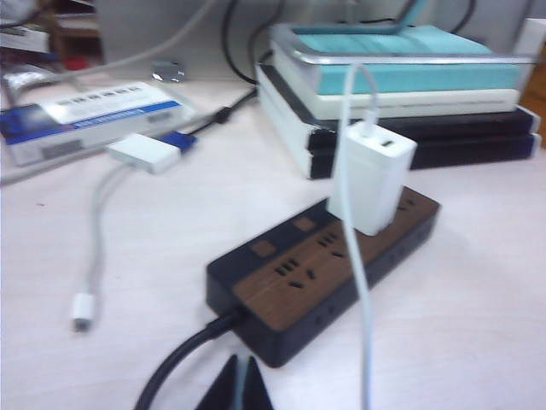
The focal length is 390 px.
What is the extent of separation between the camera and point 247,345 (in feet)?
0.77

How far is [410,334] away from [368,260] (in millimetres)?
54

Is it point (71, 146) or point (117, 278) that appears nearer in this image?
point (117, 278)

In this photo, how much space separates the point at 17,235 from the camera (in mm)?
302

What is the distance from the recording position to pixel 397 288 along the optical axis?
0.28 meters

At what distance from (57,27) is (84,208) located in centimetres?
41.9

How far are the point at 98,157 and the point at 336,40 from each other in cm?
31.0

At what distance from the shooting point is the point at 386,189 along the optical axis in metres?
0.26

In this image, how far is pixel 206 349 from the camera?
23.4 cm

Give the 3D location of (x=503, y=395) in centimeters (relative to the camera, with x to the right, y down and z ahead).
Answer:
(12.8, 10.9, 22.2)

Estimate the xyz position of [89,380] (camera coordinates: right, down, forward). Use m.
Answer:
(-0.105, 0.096, 0.213)

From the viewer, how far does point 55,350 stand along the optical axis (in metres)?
0.23

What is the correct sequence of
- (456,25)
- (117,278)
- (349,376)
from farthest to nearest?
(456,25) > (117,278) > (349,376)

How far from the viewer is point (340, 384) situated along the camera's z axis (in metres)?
0.22

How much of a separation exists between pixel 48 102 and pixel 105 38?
0.540ft

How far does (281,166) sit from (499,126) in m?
0.25

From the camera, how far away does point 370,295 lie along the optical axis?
0.904 ft

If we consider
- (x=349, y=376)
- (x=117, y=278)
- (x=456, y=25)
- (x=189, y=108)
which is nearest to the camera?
(x=349, y=376)

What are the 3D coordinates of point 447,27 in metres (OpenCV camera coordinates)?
(0.264, -0.281, 0.614)

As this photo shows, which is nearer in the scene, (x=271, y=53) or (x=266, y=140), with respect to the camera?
(x=266, y=140)

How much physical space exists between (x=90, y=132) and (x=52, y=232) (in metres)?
0.15

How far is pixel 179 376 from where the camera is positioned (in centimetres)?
21.9

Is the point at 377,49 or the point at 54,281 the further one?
the point at 377,49
